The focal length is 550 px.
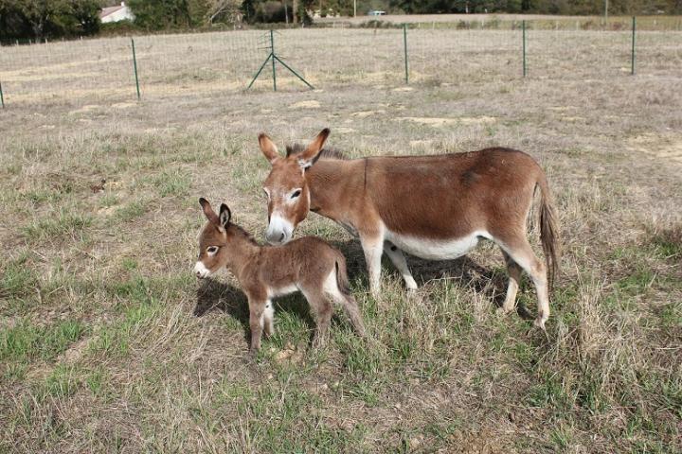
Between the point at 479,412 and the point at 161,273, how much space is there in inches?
148

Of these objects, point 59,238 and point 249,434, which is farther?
point 59,238

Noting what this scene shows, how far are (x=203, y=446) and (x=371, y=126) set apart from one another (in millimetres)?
10982

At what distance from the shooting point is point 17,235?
7242 millimetres

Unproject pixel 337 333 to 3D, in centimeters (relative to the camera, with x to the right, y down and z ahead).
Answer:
(-3, 89, 459)

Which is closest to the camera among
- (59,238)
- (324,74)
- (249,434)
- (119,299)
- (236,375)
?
(249,434)

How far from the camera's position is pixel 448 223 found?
4.67 m

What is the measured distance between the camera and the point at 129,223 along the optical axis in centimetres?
760

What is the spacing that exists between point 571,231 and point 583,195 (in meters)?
1.33

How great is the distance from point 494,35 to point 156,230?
4116 centimetres

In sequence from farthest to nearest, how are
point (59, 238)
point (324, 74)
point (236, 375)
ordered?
point (324, 74)
point (59, 238)
point (236, 375)

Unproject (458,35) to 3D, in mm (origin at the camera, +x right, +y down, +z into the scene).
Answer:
(9619, -15646, 44938)

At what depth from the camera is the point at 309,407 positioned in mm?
3924

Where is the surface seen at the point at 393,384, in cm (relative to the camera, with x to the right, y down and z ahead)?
(39, 118, 411)

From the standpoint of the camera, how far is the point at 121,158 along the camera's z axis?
418 inches

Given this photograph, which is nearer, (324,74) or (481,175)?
(481,175)

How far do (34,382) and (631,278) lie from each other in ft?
17.5

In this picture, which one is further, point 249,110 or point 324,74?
point 324,74

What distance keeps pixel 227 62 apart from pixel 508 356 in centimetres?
2973

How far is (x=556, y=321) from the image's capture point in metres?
4.68

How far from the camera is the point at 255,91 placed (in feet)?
70.0

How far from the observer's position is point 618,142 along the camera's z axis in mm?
11297

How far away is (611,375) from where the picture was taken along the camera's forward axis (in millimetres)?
3885
